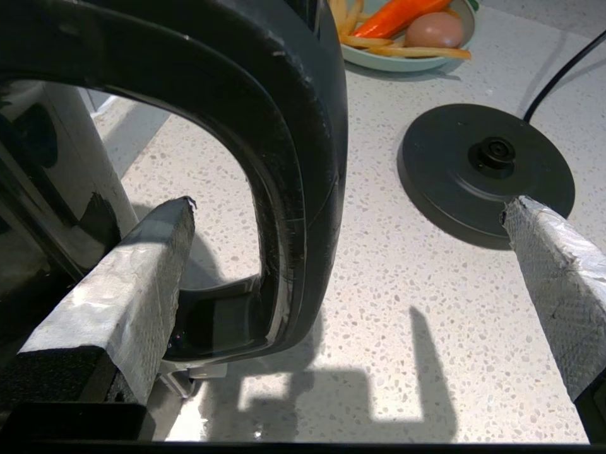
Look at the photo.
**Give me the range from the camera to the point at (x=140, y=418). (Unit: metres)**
The point at (x=140, y=418) sits about 0.071 metres away.

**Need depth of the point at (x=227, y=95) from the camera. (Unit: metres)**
Approximately 0.064 metres.

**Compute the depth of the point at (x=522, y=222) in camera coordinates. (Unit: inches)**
It's 4.5 inches away.

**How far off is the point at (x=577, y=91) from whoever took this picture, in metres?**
Roughly 0.419 metres.

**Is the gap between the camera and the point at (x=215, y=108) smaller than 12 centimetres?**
yes

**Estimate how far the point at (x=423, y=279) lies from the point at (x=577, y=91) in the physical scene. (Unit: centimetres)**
About 31.0 centimetres.

